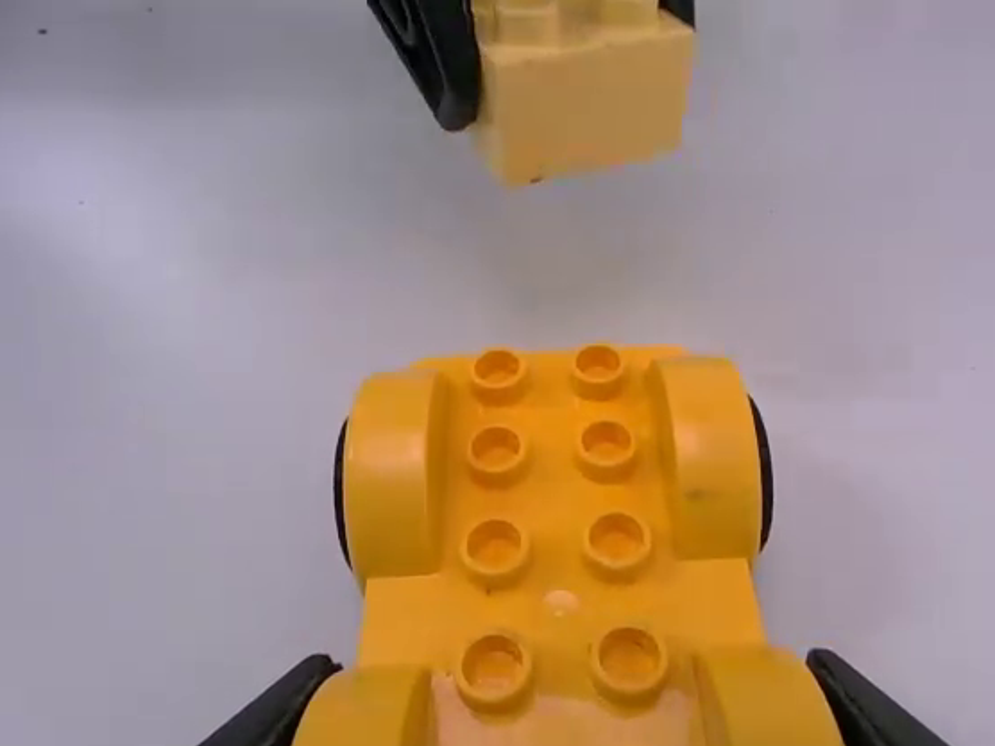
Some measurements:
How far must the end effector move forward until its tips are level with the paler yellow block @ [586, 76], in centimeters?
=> About 5 cm, forward only.
